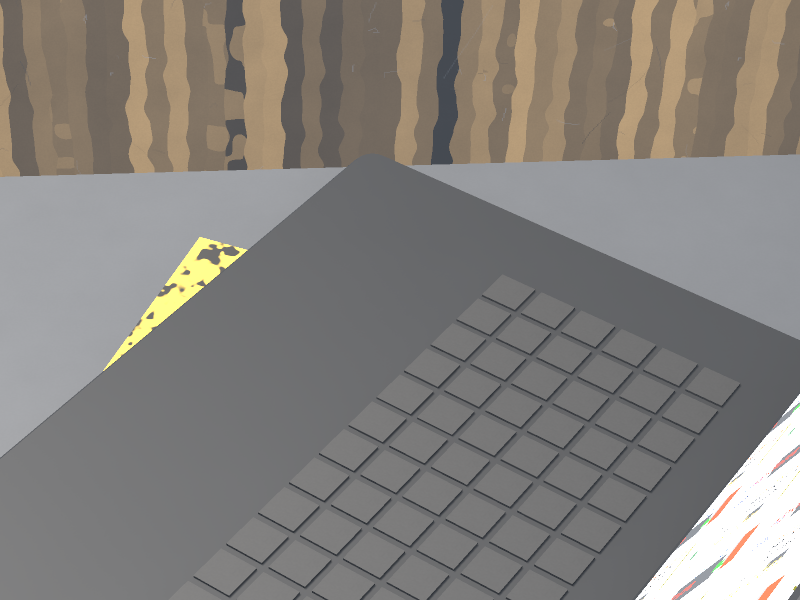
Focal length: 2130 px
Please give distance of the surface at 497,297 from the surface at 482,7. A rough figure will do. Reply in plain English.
Estimated: 19 centimeters.

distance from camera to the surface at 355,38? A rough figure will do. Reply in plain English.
The camera is 101 centimeters from the surface at 355,38.

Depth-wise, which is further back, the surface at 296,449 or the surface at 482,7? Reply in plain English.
The surface at 482,7 is further away.

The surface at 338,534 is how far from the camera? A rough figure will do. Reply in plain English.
That's 77 centimeters.

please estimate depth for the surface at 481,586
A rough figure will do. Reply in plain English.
Its depth is about 76 centimeters.

